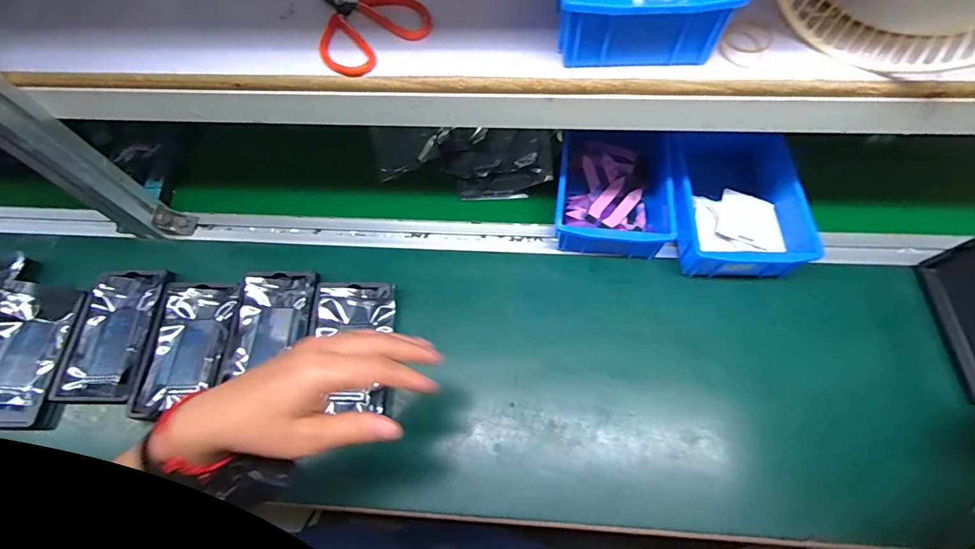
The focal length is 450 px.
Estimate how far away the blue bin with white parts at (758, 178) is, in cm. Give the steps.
Edges: (676, 242), (822, 242)
Real span ~ 18.0 cm
Span in the image = 822 - 676 = 146 px
Depth = focal length * real span / span in the image = 450 * 18.0 / 146 = 55.5 cm
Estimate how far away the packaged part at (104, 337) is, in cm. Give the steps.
Edges: (135, 270), (86, 403)
Real span ~ 16.7 cm
Span in the image = sqrt((135 - 86)**2 + (403 - 270)**2) = 142 px
Depth = focal length * real span / span in the image = 450 * 16.7 / 142 = 52.9 cm
